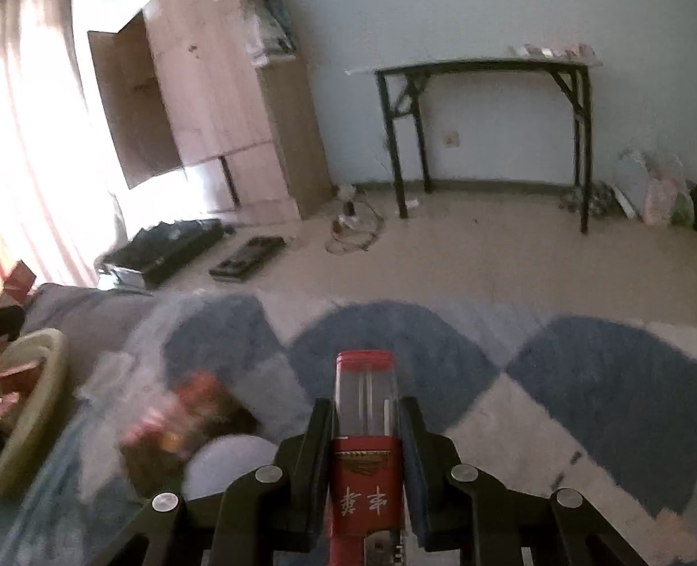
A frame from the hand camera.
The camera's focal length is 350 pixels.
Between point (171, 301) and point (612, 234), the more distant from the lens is point (612, 234).
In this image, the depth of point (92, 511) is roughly 0.16 meters.
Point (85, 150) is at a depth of 1.78 meters.
